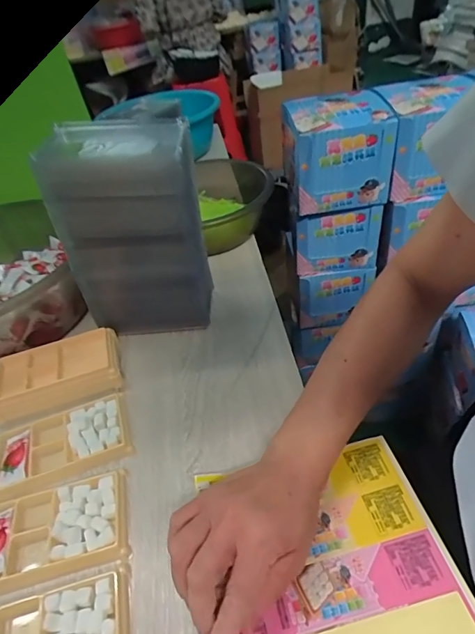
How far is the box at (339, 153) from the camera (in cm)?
68.5
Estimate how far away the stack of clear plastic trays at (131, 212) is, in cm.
47.7
